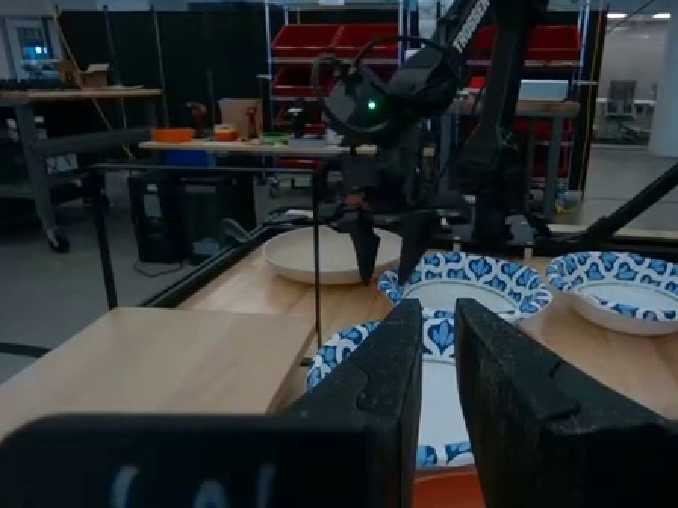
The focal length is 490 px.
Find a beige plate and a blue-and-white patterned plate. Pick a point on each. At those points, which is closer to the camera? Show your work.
Beige plate: pixel (288, 250), depth ≈ 70.0 cm
Blue-and-white patterned plate: pixel (453, 275), depth ≈ 56.9 cm
Comparison: 56.9 < 70.0
Answer: blue-and-white patterned plate
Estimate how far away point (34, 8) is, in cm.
394.1
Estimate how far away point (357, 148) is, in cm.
53.8
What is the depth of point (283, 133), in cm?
319.8
